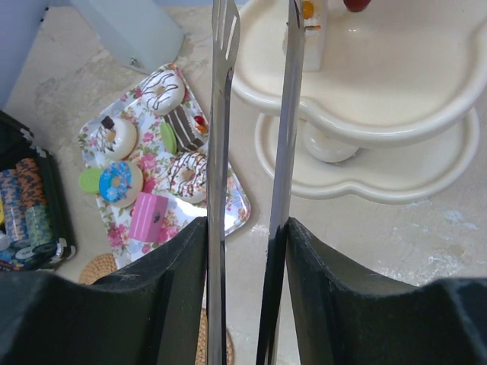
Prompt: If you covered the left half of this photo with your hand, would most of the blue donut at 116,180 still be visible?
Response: no

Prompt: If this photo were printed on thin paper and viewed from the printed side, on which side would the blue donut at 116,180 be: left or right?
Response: left

